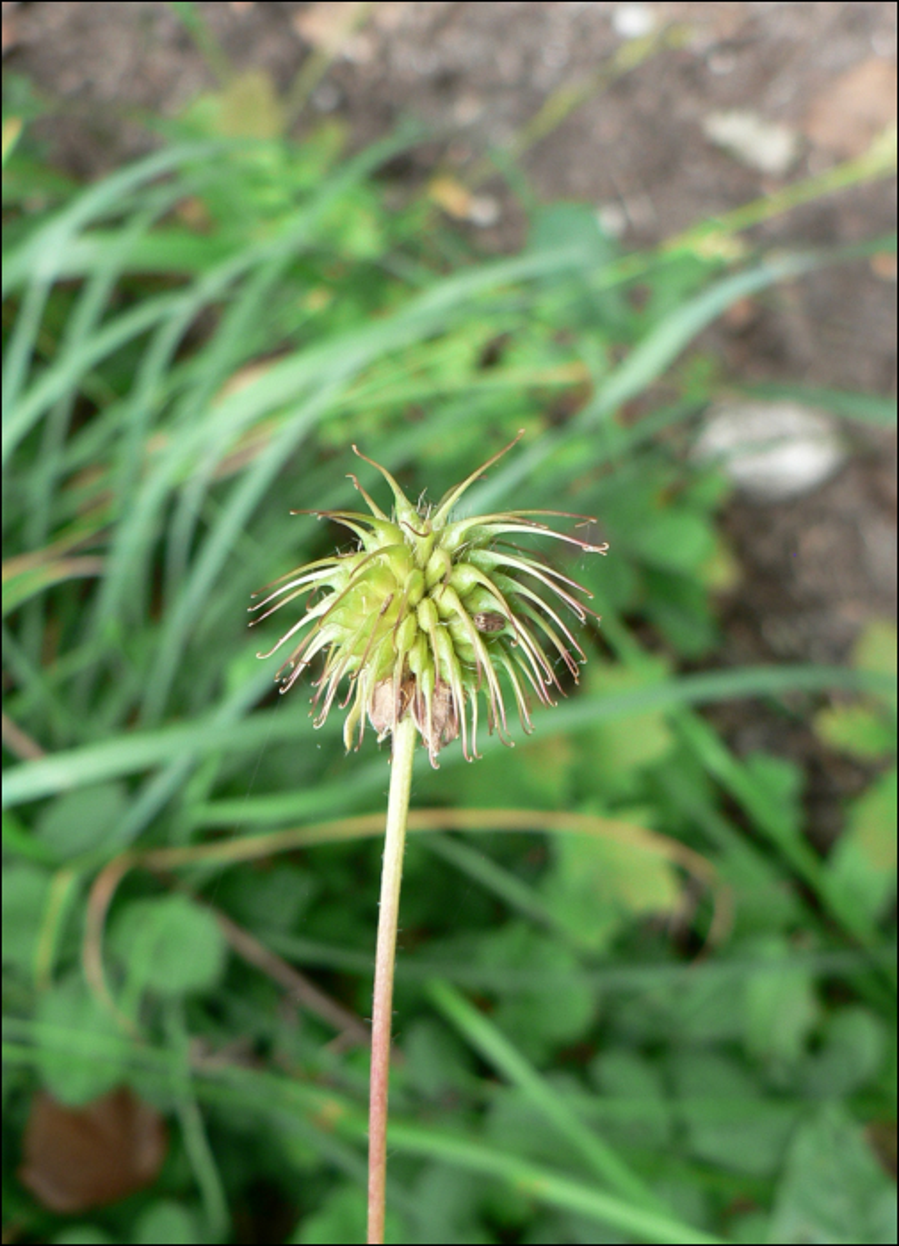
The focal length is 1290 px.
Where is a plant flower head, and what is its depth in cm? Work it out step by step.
Location: (431, 618)
Endpoints: (257, 622), (588, 593)
Size in pixels = √((588 − 257)² + (622 − 593)²) = 332 px
Actual size ≈ 1.8 cm
Depth = focal length × actual size / size in pixels = 1290 × 1.8 / 332 = 7.0 cm
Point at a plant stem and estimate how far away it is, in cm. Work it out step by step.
Location: (387, 969)
Endpoints: (369, 1239), (408, 716)
Size in pixels = √((408 − 369)² + (1239 − 716)²) = 524 px
Actual size ≈ 2.9 cm
Depth = focal length × actual size / size in pixels = 1290 × 2.9 / 524 = 7.1 cm
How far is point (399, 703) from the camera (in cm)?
7.0
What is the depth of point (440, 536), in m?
0.071
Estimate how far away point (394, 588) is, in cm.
7.1
